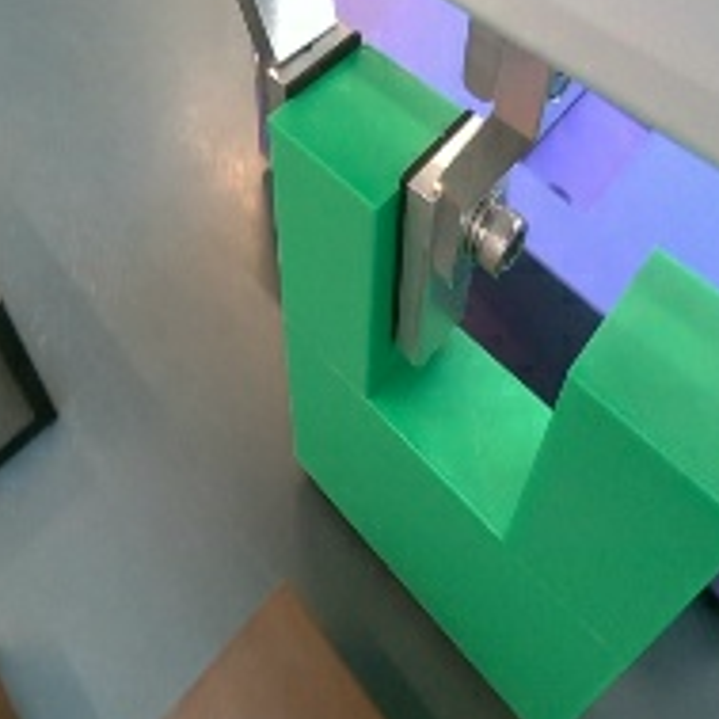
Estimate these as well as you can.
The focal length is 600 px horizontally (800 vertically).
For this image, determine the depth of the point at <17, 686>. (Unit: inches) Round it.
7 in, roughly.
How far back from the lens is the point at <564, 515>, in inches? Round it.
Its depth is about 5 in.
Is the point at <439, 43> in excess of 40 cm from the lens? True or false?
False
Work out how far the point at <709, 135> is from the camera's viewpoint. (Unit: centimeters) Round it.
It's about 7 cm away.
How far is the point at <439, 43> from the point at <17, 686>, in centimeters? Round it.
Close to 21 cm.
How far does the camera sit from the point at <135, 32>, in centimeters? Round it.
Roughly 31 cm from the viewpoint.
